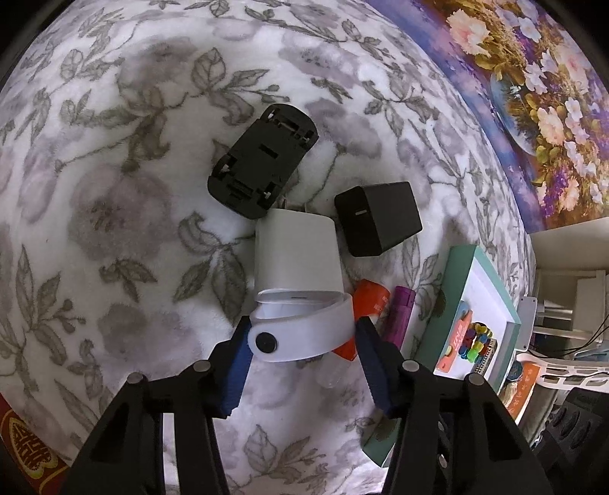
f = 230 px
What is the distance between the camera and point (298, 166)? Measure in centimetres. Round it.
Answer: 14 cm
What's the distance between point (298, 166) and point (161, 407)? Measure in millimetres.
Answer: 144 mm
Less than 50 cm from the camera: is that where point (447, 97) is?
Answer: Yes
